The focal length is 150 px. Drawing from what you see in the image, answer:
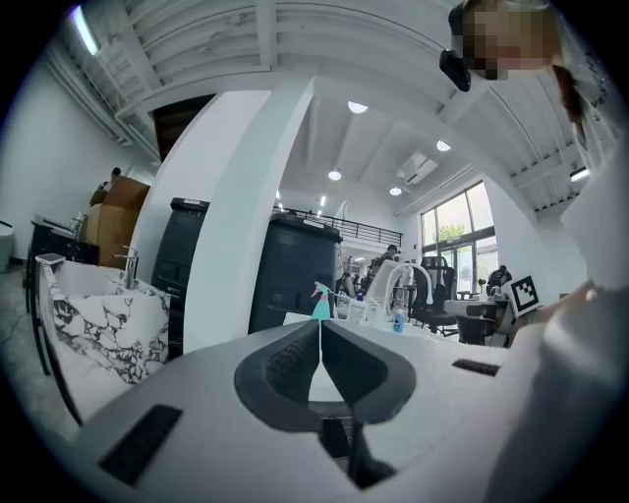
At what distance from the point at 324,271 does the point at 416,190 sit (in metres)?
6.807

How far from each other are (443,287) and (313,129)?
216.55 inches

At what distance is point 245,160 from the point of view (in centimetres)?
58.0

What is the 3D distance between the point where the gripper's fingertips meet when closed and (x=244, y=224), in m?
0.533

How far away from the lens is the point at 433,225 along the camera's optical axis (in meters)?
5.231

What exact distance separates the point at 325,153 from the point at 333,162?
1.734ft

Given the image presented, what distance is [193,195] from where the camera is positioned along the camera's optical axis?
914 mm

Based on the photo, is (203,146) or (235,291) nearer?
(235,291)

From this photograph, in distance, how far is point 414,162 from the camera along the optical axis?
4214mm

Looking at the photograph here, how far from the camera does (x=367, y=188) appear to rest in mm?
6485

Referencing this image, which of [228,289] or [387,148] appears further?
[387,148]

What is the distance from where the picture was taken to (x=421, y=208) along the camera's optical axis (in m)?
5.810

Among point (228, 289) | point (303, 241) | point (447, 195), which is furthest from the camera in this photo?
point (447, 195)

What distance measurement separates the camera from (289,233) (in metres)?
0.864

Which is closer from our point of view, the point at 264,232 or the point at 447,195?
the point at 264,232

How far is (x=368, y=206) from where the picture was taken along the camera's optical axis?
6.566 meters

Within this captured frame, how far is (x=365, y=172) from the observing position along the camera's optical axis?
18.431ft

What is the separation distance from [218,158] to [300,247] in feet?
3.424

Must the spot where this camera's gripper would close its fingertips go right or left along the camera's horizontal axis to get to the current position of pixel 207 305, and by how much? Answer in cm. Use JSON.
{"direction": "left", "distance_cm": 41.3}

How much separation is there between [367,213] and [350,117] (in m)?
4.015

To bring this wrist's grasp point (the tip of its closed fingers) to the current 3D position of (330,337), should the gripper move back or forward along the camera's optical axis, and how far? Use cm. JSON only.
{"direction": "back", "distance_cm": 2.1}

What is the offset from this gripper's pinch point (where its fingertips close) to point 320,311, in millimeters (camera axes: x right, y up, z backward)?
(12, -217, -502)

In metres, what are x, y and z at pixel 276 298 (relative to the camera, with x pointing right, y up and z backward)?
(-0.220, -0.271, -0.785)

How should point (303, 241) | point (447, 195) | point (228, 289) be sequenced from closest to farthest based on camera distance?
1. point (228, 289)
2. point (303, 241)
3. point (447, 195)

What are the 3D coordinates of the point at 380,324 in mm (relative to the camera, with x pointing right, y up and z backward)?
(314, -367, -643)

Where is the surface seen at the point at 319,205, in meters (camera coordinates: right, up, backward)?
(0.162, 1.943, -6.406)

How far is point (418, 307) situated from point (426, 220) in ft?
19.722
